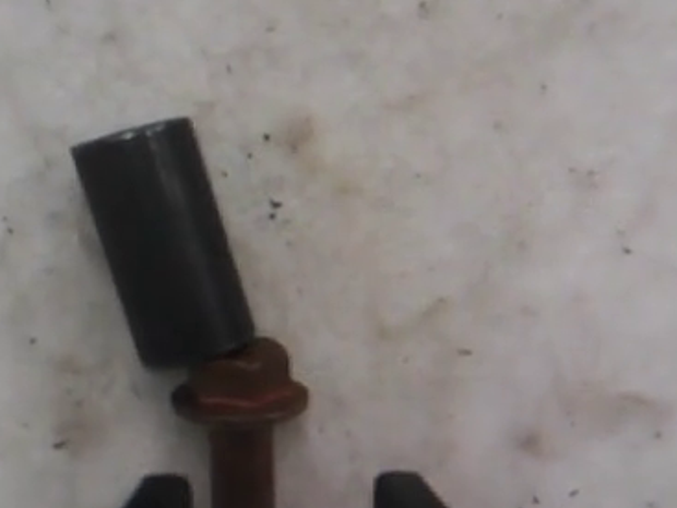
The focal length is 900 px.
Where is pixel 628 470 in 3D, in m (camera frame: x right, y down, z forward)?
(0.048, 0.036, 0.154)

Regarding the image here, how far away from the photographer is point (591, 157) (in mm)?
146

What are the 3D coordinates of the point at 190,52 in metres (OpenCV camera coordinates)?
(-0.022, -0.030, 0.134)

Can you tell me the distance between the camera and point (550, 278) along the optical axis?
0.148m

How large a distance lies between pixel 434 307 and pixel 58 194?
0.061 metres

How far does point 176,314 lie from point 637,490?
85 mm

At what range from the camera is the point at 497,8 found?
0.141 m

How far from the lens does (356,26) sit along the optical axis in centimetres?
13.8

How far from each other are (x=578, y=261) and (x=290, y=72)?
5.5cm

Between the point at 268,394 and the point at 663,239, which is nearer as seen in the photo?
the point at 268,394

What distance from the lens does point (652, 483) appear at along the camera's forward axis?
15.5cm

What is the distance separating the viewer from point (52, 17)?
5.12 inches

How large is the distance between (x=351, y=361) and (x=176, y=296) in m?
0.034

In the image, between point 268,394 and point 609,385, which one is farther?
point 609,385

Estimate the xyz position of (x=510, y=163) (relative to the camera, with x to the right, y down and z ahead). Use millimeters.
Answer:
(27, -14, 144)

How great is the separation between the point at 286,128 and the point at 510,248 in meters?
0.040

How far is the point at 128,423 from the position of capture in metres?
0.139

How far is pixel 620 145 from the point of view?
147 mm

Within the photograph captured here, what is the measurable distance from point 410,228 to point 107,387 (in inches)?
2.09

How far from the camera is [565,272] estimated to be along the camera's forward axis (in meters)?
0.148
